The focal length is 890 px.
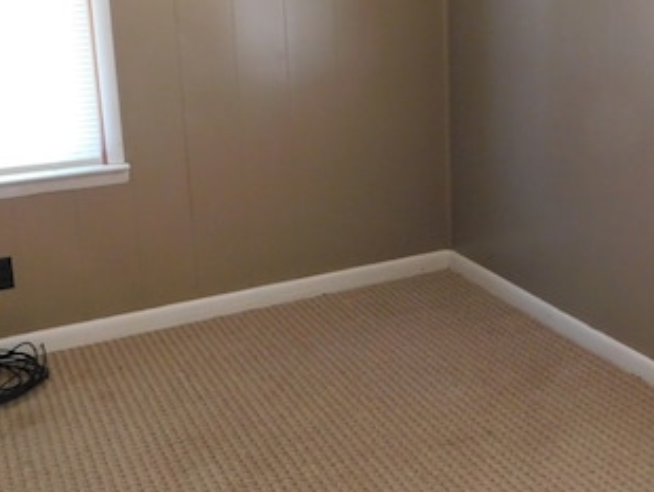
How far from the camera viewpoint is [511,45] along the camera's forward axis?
10.1 ft

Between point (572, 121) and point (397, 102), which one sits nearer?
point (572, 121)

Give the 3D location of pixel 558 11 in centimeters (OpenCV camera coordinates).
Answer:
(76, -76, 282)

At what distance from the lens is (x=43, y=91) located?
119 inches

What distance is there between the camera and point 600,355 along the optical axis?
295 centimetres

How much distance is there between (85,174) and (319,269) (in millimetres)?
996

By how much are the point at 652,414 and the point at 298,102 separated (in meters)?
1.66

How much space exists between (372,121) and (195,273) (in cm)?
90

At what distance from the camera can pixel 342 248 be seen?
11.9 ft

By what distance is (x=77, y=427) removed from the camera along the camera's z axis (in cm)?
276

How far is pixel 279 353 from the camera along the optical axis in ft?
10.3

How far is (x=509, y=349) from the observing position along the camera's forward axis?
10.1 ft

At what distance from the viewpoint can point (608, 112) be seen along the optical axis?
2692mm

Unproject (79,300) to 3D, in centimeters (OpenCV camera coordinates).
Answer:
(-87, 18, 325)

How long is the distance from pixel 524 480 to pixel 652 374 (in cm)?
67

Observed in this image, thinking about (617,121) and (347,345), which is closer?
(617,121)

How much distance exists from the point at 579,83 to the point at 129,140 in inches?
60.8

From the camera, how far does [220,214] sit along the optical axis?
337 centimetres

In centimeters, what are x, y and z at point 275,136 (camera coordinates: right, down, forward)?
(-19, -42, 336)

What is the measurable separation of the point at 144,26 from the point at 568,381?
183 cm
